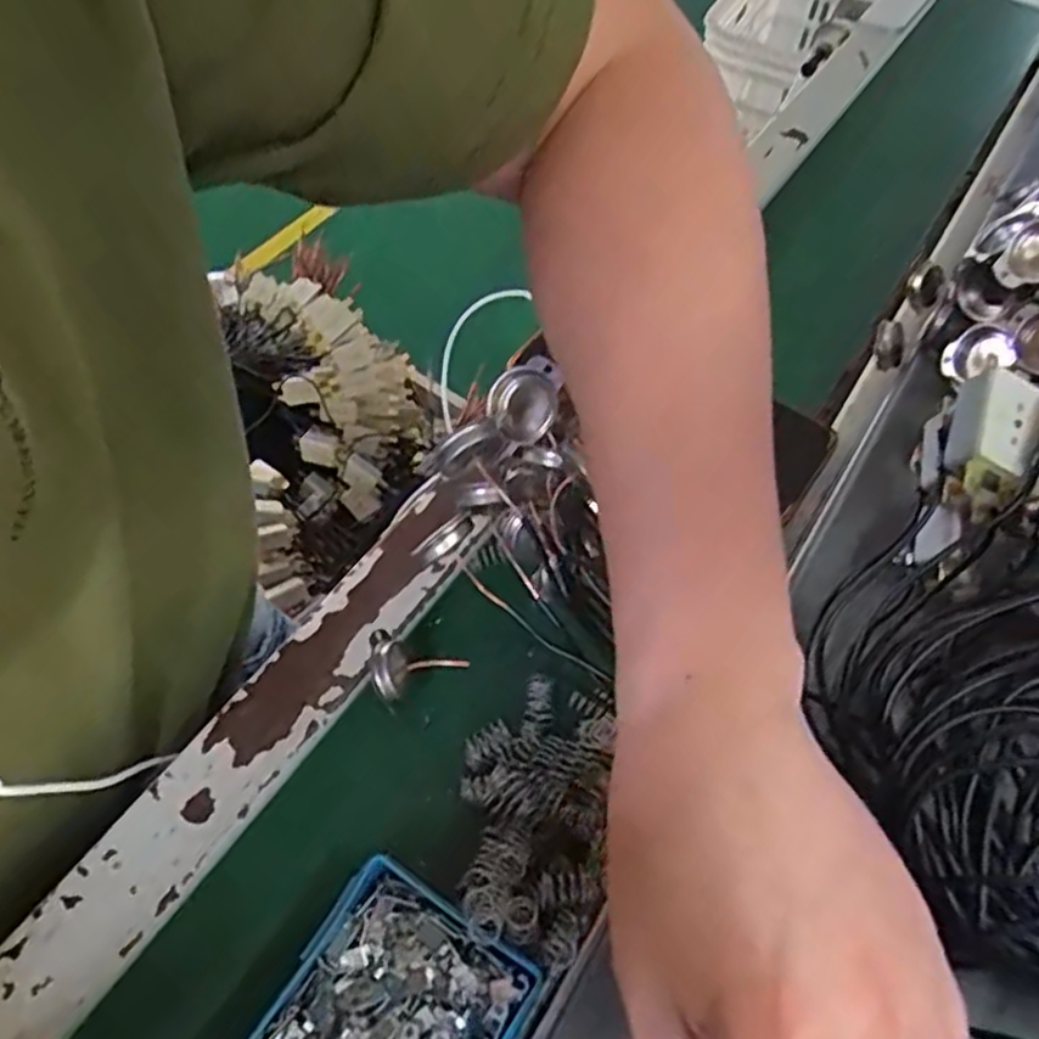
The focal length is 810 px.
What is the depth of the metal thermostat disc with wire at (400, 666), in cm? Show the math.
Edge pixels: (371, 634), (467, 668)
True size ≈ 4.1 cm
Apparent size = √((467 − 371)² + (668 − 634)²) = 102 px
Distance from the camera = focal length × true size ÷ apparent size = 810 × 4.1 ÷ 102 = 32.6 cm
